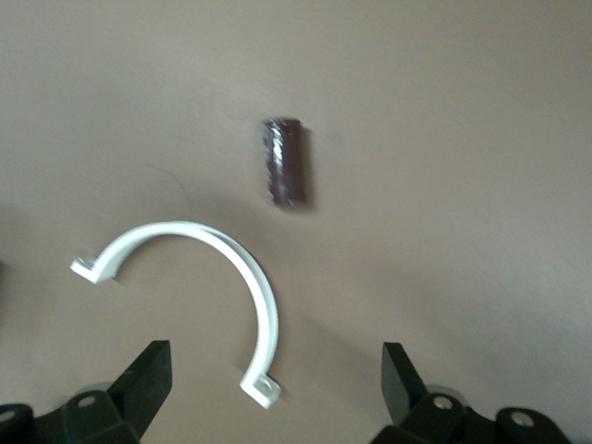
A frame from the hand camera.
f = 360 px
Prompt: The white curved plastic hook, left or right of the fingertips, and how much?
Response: Roughly 15.3 centimetres to the left.

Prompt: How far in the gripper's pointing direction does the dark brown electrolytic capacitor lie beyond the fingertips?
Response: Approximately 10.1 centimetres.

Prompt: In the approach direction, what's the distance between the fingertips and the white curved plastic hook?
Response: 12.9 centimetres or so.

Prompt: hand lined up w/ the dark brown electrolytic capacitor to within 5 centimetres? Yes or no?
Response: no

